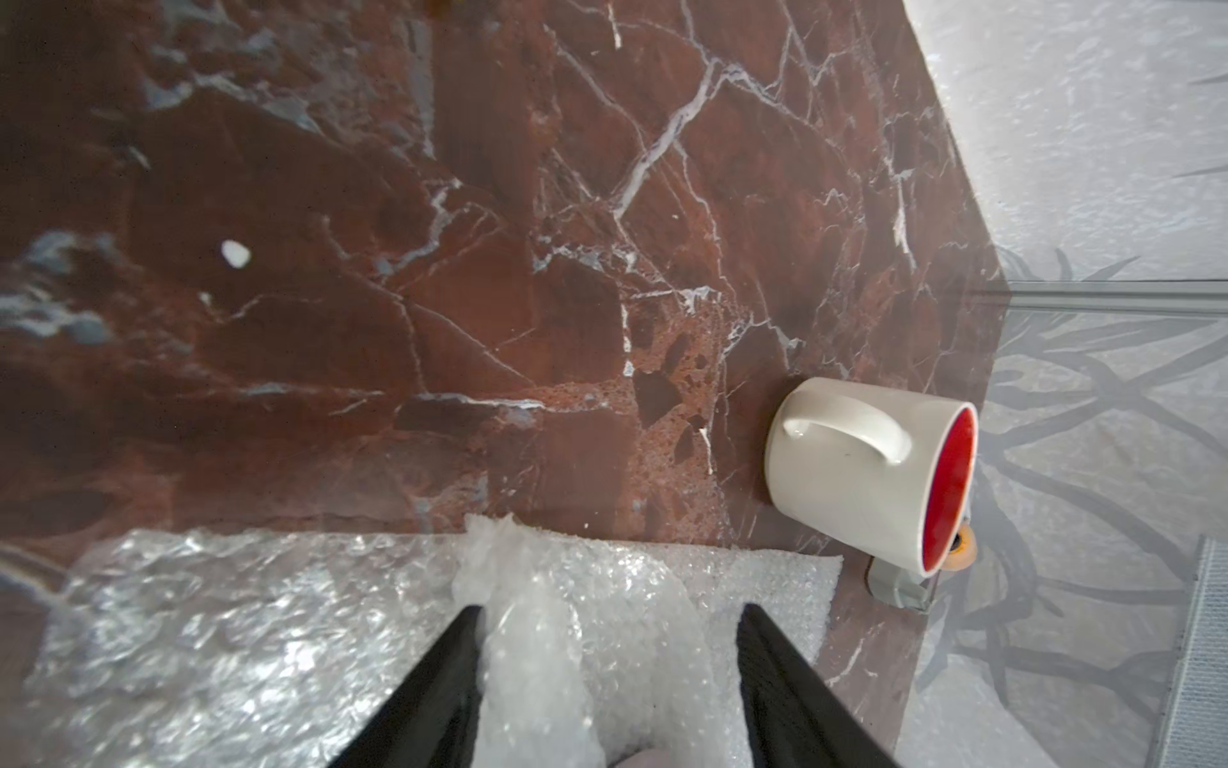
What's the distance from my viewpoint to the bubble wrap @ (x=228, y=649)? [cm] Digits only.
10.6

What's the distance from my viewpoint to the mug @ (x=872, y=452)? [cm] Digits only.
20.2

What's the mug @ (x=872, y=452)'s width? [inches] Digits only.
3.1

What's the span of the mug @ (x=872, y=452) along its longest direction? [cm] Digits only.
11.2

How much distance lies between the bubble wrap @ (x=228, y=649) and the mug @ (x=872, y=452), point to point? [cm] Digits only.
24.0

